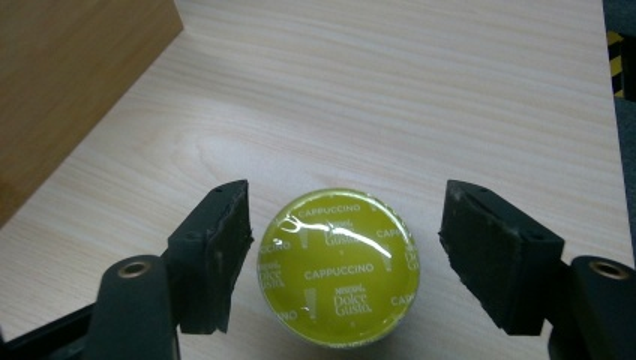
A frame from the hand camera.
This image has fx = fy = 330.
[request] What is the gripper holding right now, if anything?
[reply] The gripper isn't holding anything; its jaws are open.
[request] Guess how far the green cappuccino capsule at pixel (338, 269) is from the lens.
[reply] 0.10 meters
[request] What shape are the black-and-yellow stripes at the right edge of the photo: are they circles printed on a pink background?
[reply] No, they're diagonal black and yellow stripes.
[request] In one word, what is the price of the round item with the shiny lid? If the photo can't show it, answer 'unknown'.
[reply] Unknown
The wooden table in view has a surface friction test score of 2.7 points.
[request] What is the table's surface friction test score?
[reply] The table's surface friction test score is 2.7 points.
